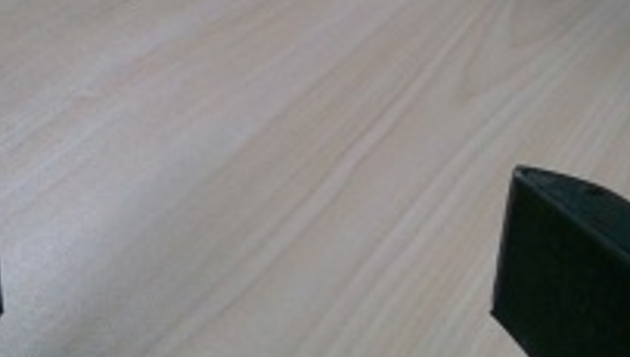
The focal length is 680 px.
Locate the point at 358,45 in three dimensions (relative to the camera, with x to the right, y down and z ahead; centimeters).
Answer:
(1.3, -4.4, 22.9)

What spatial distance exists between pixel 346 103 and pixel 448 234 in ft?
0.160

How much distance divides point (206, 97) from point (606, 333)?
5.19 inches

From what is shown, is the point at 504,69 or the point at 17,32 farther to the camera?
the point at 504,69

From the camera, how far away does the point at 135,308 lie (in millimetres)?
152

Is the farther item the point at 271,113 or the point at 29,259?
the point at 271,113

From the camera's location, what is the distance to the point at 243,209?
0.178 m

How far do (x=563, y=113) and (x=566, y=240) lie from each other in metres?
0.179

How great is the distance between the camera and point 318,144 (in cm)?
19.9

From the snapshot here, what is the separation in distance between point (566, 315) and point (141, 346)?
0.094 meters

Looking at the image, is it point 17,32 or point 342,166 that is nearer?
point 17,32

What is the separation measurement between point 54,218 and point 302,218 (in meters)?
0.066

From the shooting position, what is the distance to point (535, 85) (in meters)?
0.257

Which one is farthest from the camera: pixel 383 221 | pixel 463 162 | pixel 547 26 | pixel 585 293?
pixel 547 26

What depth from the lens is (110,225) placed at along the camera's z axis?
0.158 metres

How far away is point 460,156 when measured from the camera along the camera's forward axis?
22.2cm

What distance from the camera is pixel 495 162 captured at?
0.227 meters

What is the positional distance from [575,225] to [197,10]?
149 mm

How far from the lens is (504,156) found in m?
0.230

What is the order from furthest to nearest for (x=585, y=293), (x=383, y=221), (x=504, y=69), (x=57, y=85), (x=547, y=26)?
1. (x=547, y=26)
2. (x=504, y=69)
3. (x=383, y=221)
4. (x=57, y=85)
5. (x=585, y=293)

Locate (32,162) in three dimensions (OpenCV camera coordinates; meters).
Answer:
(-0.070, -0.004, 0.157)

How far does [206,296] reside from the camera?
161mm

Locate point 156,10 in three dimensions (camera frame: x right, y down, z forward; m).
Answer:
(-0.048, -0.051, 0.199)
